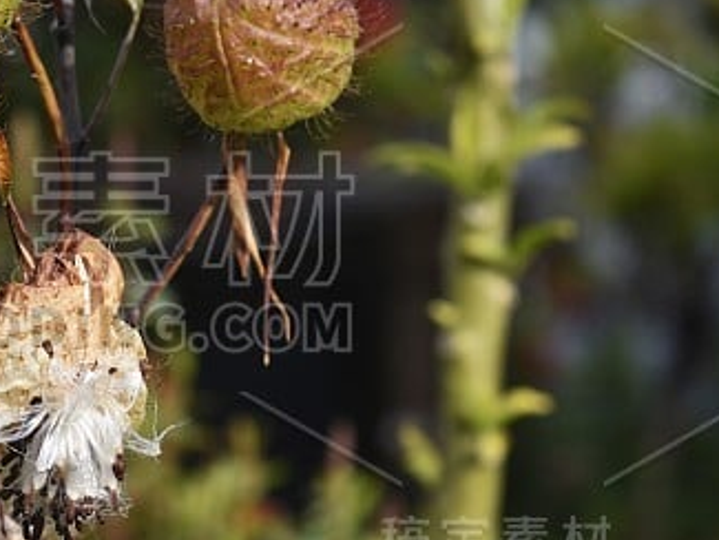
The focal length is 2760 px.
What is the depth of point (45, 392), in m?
0.720
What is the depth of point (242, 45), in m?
0.746
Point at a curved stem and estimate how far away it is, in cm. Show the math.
Pixel: (43, 87)
Opposite edges: (16, 18), (69, 153)
Apparent size = √((69 - 16)² + (153 - 18)²) = 145 px
Real size ≈ 4.1 cm
Depth = focal length × real size / apparent size = 2760 × 4.1 / 145 = 78.0 cm
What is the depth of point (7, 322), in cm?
72.3
